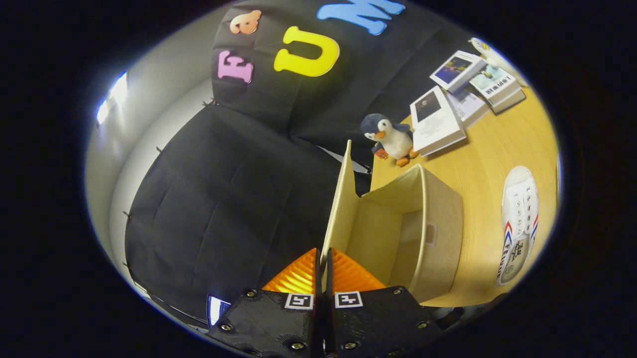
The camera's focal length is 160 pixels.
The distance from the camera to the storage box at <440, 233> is 19.0 centimeters.
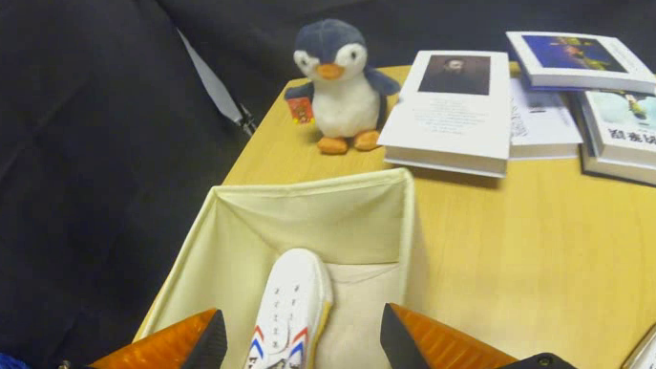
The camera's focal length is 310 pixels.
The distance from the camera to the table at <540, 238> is 30.4 centimeters.
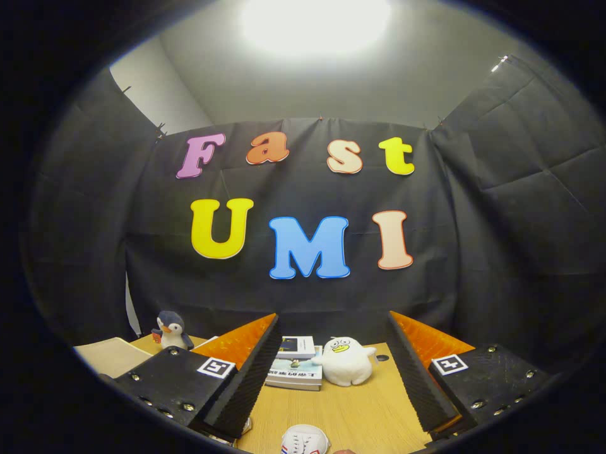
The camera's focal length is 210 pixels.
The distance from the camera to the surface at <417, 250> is 86.3 centimeters.
